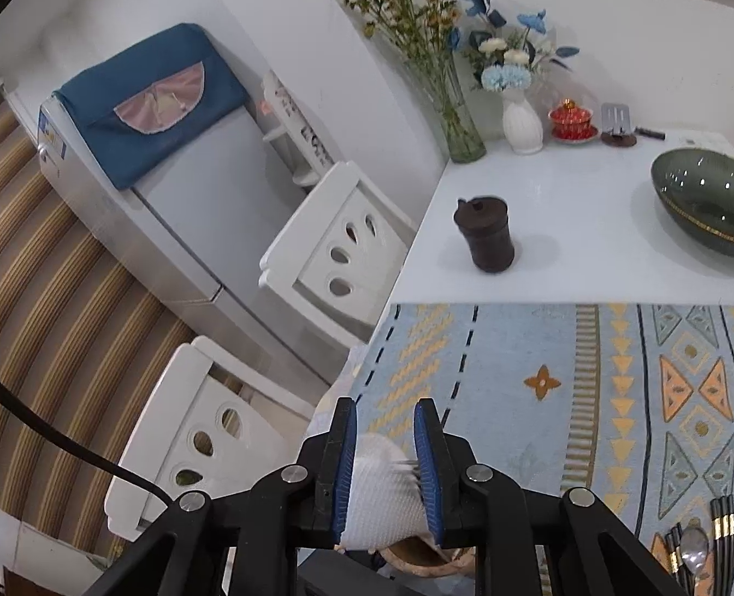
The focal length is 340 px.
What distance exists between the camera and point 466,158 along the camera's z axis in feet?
2.496

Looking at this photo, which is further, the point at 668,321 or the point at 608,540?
the point at 668,321

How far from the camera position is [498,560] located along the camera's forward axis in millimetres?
46

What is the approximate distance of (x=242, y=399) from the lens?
547mm

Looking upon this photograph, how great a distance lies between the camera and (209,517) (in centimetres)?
6.2

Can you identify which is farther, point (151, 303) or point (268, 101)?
point (151, 303)

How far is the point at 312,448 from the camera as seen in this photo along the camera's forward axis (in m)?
0.092

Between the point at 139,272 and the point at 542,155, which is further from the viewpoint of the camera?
the point at 139,272

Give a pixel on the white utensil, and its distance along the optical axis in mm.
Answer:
[383,494], 190 mm

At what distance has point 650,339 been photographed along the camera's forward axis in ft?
0.946

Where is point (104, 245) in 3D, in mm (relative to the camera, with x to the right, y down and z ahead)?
(-1093, -241, 1076)

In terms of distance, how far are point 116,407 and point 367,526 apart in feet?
4.728

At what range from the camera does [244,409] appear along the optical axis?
0.514 m

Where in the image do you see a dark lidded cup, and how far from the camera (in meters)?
(486, 235), 0.431 meters

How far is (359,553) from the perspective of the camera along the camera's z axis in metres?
0.227

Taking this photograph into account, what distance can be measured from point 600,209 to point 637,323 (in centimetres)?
25.2

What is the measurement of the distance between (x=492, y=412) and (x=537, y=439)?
62 millimetres

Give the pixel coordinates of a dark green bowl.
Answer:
[721, 205]

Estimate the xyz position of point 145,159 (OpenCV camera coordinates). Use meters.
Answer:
(-0.568, -0.366, 0.676)

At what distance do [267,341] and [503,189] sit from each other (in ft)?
2.774
